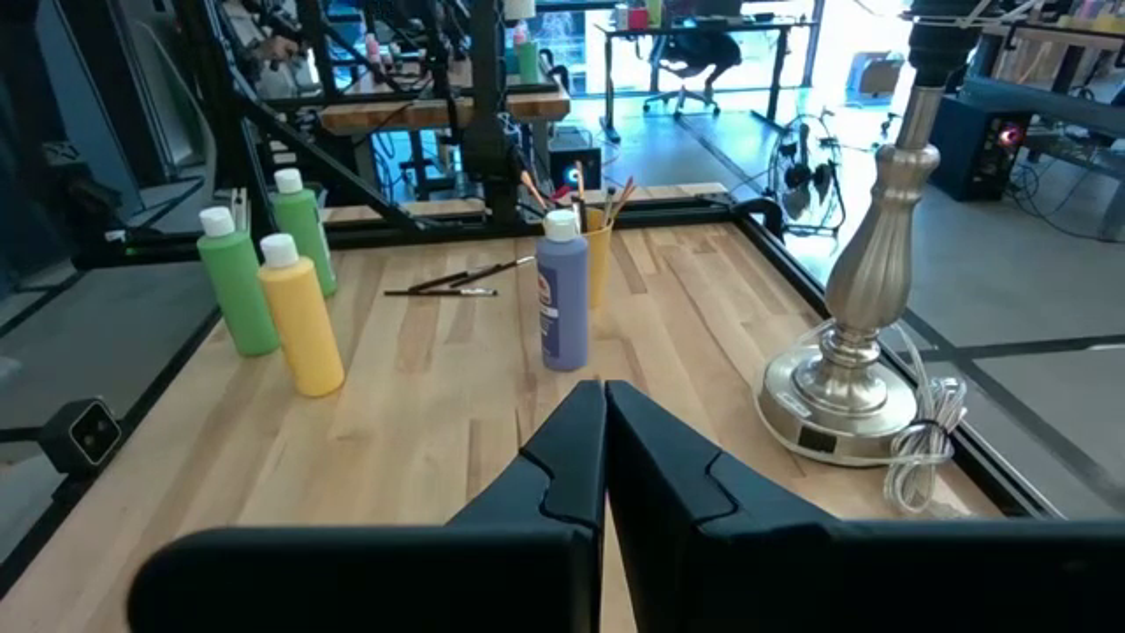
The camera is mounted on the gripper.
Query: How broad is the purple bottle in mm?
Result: Around 44 millimetres
